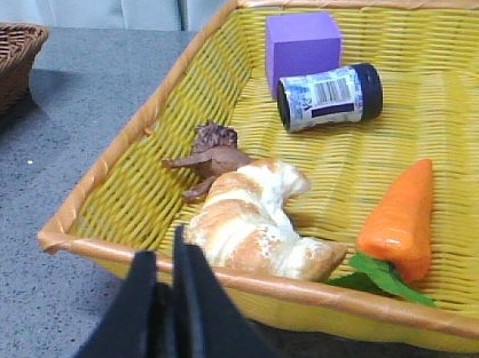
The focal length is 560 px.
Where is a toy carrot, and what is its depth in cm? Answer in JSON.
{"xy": [395, 231], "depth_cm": 31.5}
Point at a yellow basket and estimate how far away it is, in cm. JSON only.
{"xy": [449, 56], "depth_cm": 53.6}
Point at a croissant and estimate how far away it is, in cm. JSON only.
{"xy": [243, 230], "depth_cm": 31.4}
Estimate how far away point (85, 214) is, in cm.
34.0
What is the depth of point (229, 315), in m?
0.09
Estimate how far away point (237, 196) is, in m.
0.34
